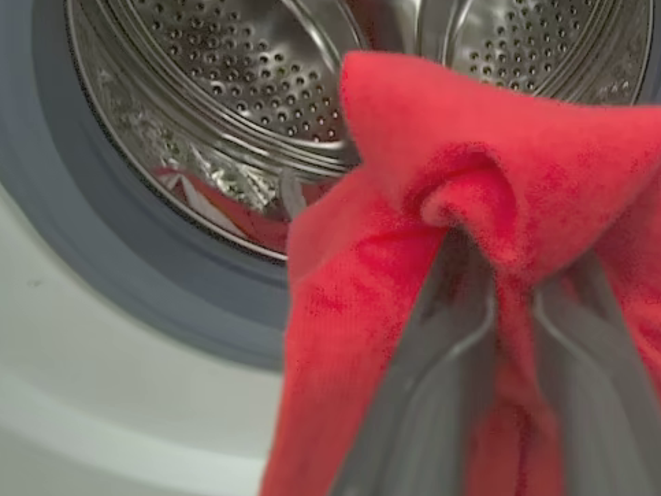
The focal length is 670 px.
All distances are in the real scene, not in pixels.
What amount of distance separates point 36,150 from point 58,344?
112 mm

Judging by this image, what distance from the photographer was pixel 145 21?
2.293 ft

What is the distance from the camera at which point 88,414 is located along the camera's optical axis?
1.380 feet

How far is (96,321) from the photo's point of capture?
38.7 cm

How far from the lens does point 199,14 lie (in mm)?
692

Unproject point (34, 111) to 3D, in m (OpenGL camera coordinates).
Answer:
(-0.119, 0.058, -0.320)

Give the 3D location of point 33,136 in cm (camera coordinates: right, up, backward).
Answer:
(-12.2, 4.9, -32.6)

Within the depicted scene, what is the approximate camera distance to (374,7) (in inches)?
26.03

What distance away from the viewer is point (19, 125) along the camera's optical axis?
32.3 cm

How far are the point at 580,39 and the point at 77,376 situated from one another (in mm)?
555

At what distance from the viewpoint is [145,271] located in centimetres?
36.9

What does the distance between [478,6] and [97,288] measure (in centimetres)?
46.8

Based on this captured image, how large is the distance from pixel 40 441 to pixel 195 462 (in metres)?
0.079

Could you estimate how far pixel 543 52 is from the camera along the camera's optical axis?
2.256 feet

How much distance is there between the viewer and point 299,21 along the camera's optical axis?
68.0cm

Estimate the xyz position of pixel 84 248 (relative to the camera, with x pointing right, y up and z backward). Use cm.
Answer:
(-11.0, 0.1, -35.9)
